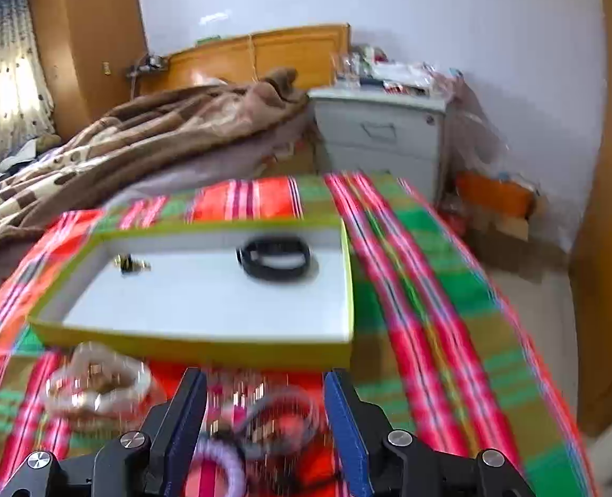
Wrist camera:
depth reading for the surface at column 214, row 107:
1.095 metres
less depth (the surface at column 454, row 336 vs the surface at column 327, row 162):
the surface at column 454, row 336
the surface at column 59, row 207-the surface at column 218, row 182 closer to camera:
the surface at column 59, row 207
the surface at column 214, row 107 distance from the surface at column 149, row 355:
1.097 metres
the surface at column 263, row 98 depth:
0.927 metres
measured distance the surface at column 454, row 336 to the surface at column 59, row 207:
0.695 metres
